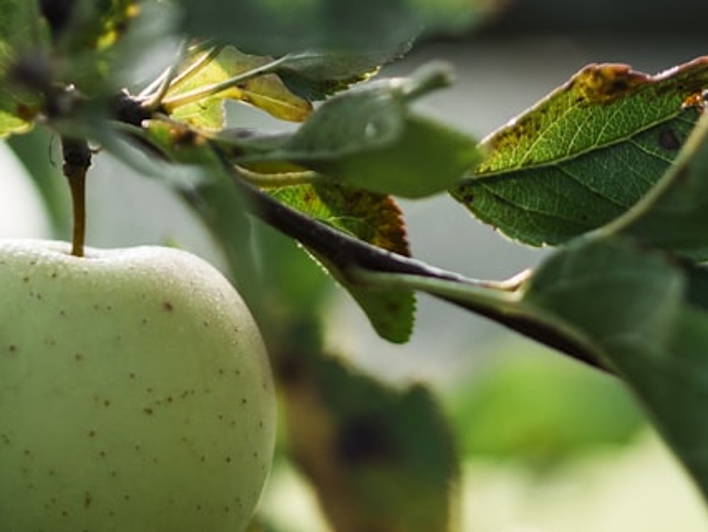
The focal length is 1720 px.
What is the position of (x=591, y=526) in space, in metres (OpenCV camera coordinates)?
(0.41, 0.46, 3.01)

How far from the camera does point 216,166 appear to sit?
312 mm

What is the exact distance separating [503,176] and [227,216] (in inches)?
4.0

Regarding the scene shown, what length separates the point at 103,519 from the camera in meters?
0.37

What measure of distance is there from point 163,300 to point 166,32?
0.11 metres

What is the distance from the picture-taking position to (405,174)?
30 centimetres

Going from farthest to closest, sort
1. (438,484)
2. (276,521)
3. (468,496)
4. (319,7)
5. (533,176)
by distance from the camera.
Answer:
(468,496), (276,521), (533,176), (438,484), (319,7)

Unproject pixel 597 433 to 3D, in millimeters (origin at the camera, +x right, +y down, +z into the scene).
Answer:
(156, 108, 1107)

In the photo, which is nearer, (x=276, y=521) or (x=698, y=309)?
(x=698, y=309)

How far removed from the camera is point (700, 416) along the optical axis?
272mm

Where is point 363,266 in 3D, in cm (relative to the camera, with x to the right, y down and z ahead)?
(0, 0, 36)

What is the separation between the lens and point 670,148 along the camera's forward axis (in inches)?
15.0

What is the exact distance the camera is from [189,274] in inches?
15.5

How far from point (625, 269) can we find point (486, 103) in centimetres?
248

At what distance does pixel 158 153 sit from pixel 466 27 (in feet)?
0.28

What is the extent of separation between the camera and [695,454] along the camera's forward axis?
0.89ft

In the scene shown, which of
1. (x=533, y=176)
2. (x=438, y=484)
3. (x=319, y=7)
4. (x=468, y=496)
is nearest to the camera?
(x=319, y=7)

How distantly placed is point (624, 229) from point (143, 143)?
0.09 metres

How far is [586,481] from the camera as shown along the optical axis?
1.20 meters

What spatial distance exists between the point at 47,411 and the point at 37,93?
8cm

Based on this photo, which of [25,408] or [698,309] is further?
[25,408]

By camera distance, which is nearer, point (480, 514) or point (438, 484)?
point (438, 484)

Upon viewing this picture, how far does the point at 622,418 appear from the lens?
1.12 metres
